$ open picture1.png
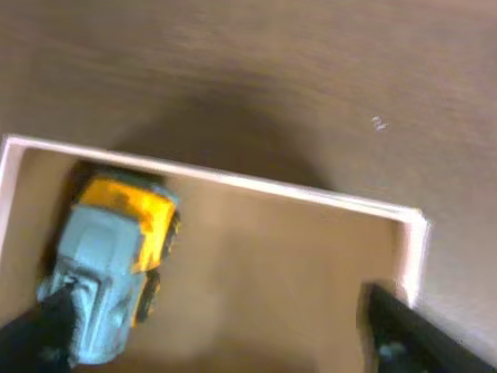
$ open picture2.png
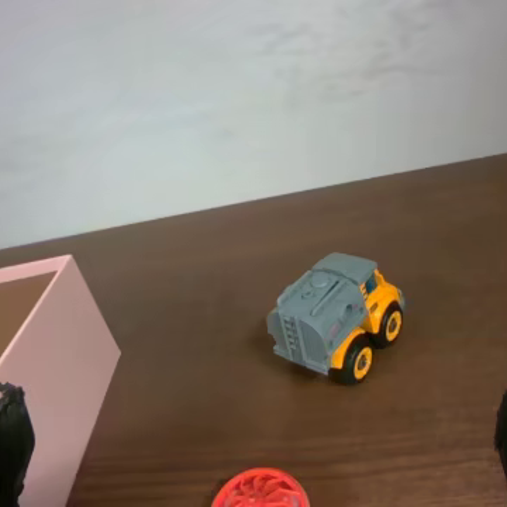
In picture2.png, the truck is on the right.
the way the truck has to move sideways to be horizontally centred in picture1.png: right.
